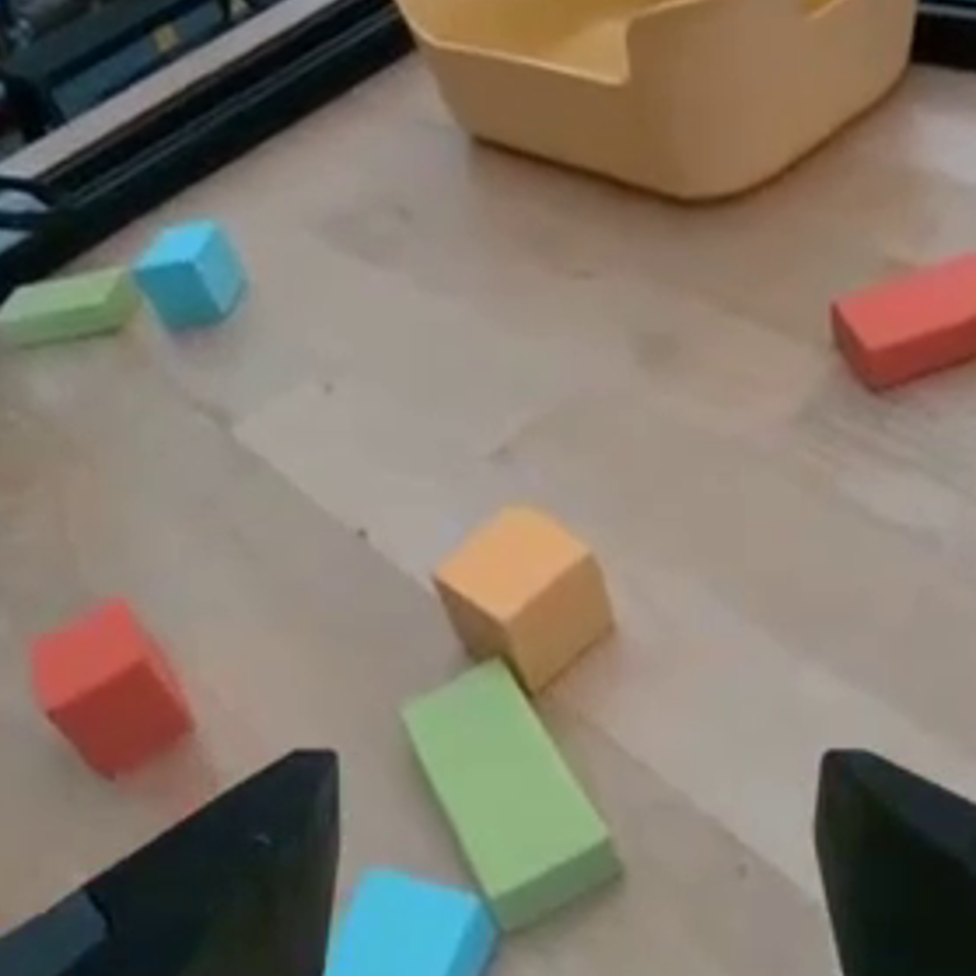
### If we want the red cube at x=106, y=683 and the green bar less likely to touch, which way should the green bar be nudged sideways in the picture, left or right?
Right

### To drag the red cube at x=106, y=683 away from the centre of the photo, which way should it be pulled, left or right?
Left

